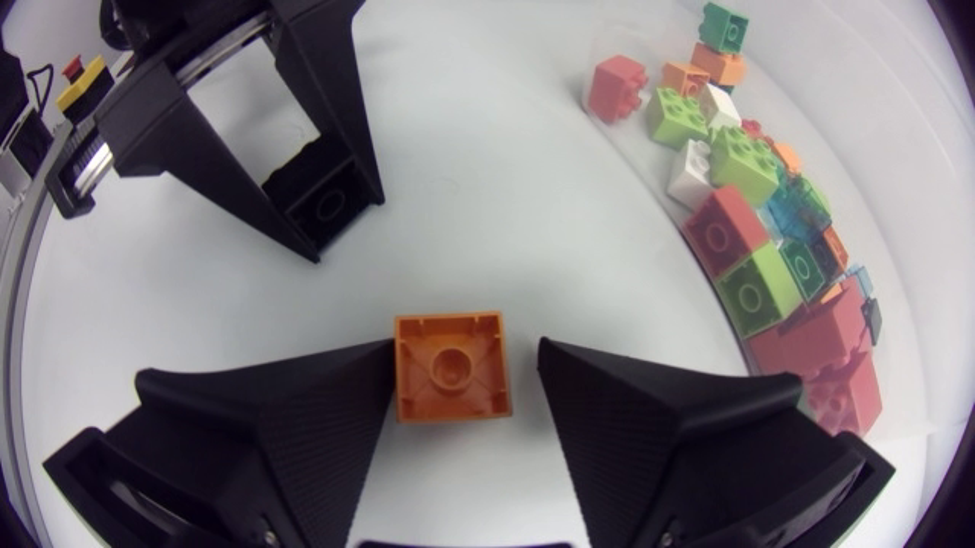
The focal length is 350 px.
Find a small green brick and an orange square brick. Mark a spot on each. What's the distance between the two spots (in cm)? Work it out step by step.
Small green brick: at (742, 159), depth ≈ 9.6 cm
Orange square brick: at (451, 367), depth ≈ 9.7 cm
Offset in the image plane ≈ 12.6 cm
Depth offset = 9.7 - 9.6 = 0.1 cm
Distance = √(offset in the image plane² + depth offset²) = √(12.6² + 0.1²) = 12.6 cm
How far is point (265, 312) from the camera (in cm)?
11.7
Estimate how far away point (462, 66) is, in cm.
20.0
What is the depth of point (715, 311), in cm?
13.0
